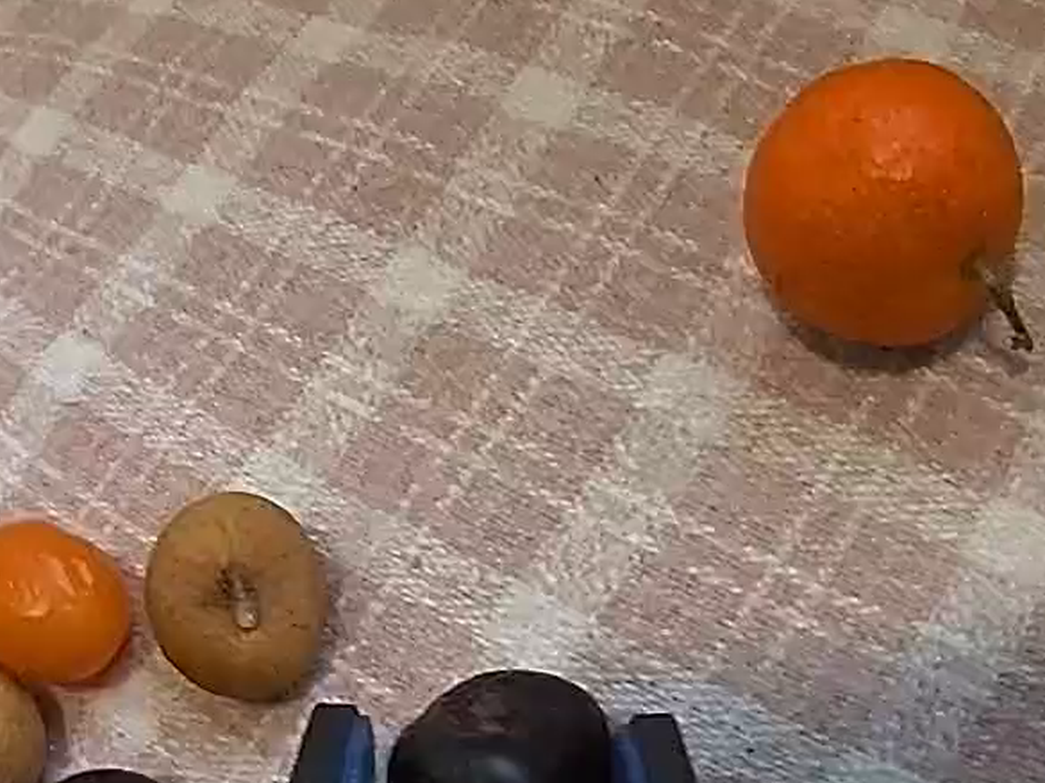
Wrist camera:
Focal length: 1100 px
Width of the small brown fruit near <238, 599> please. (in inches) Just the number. 1.0
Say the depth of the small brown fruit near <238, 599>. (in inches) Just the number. 5.4
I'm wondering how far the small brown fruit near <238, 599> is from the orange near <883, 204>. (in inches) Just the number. 3.6
